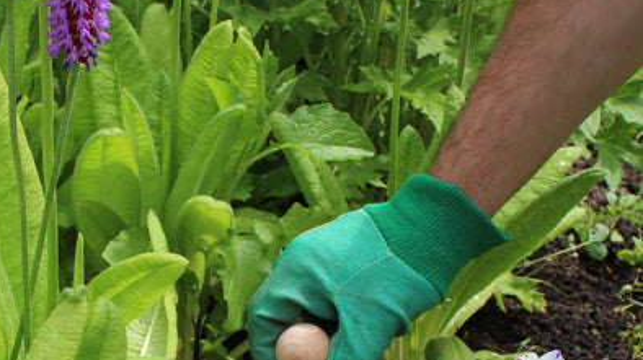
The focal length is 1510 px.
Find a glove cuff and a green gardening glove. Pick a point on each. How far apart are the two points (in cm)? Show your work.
Glove cuff: at (434, 228), depth ≈ 107.1 cm
Green gardening glove: at (369, 279), depth ≈ 107.1 cm
Gap across the image ≈ 5.9 cm
Depth gap = 107.1 − 107.1 = 0.0 cm
Straight-line distance = √(gap across the image² + depth gap²) = √(5.9² + 0.0²) = 5.9 cm
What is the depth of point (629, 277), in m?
1.515
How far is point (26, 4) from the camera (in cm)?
127.0
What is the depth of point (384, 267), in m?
1.071
